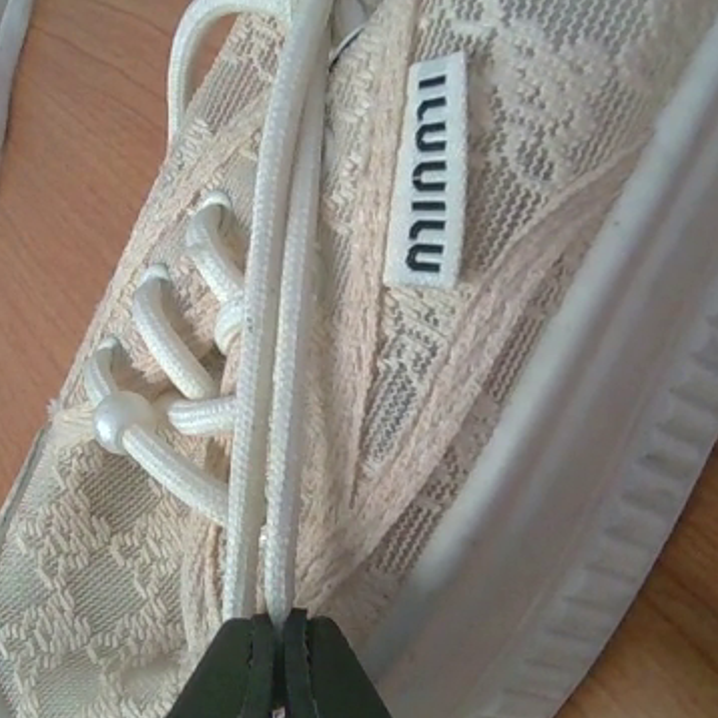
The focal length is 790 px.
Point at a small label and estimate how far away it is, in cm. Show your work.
Location: (426, 219)
Opposite edges: (420, 286), (441, 56)
Size in pixels = √((441 − 420)² + (286 − 56)²) = 231 px
True size ≈ 2.5 cm
Distance from the camera = focal length × true size ÷ size in pixels = 790 × 2.5 ÷ 231 = 8.5 cm
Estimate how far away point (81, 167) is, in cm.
26.3
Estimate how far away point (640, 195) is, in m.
0.087
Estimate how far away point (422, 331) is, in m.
0.090
